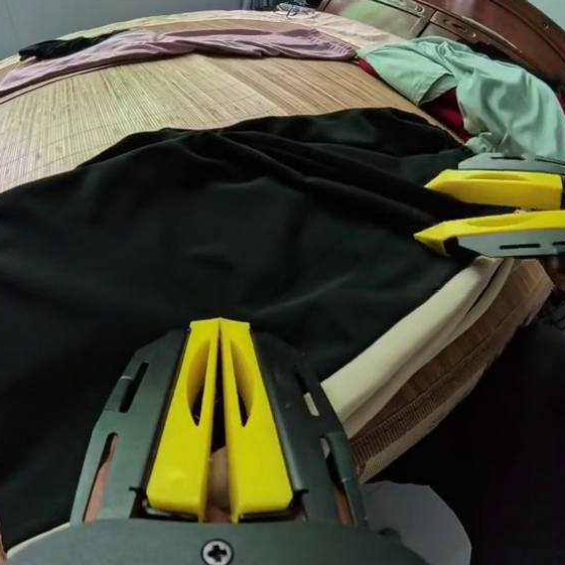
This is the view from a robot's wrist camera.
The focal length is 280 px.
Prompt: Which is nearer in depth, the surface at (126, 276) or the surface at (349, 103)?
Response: surface at (126, 276)

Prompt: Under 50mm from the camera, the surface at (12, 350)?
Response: no

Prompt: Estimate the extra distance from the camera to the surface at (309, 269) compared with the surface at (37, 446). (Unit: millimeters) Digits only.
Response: 100

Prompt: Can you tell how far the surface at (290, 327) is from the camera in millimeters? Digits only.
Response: 158

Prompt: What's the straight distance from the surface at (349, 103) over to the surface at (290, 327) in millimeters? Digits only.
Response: 448

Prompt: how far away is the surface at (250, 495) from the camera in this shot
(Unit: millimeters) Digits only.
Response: 55

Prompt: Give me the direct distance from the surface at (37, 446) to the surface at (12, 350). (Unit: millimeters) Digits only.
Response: 61

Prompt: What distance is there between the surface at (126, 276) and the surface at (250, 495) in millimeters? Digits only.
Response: 149

